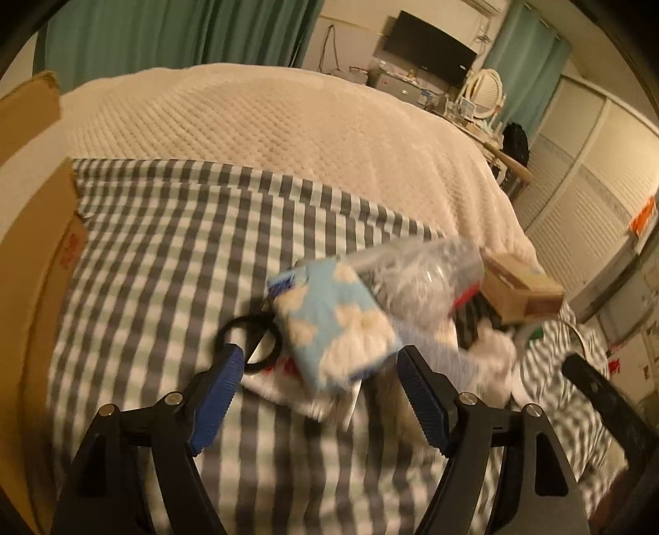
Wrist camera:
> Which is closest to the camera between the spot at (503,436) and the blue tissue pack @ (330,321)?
Looking at the spot at (503,436) and the blue tissue pack @ (330,321), what sits nearer the lens is the spot at (503,436).
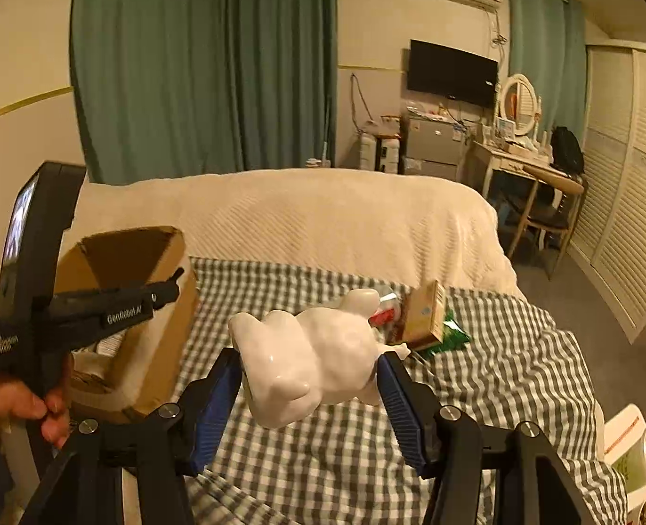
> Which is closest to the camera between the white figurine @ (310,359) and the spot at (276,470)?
Looking at the white figurine @ (310,359) and the spot at (276,470), what sits nearer the lens is the white figurine @ (310,359).
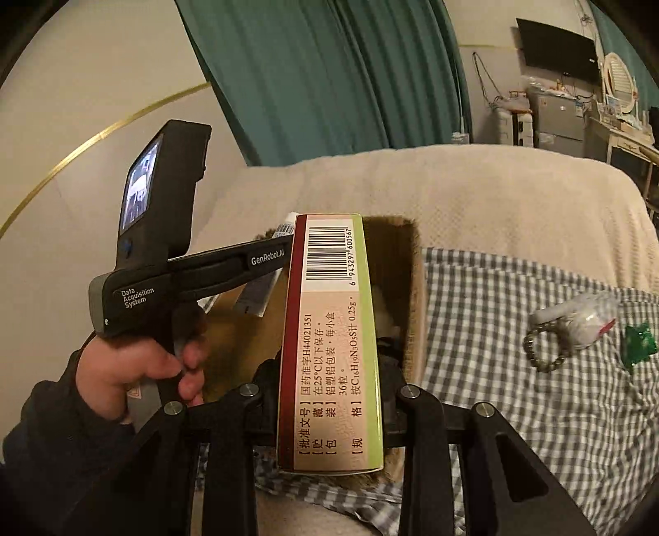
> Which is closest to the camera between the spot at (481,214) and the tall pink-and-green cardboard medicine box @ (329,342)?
Looking at the spot at (481,214) and the tall pink-and-green cardboard medicine box @ (329,342), what sits nearer the lens is the tall pink-and-green cardboard medicine box @ (329,342).
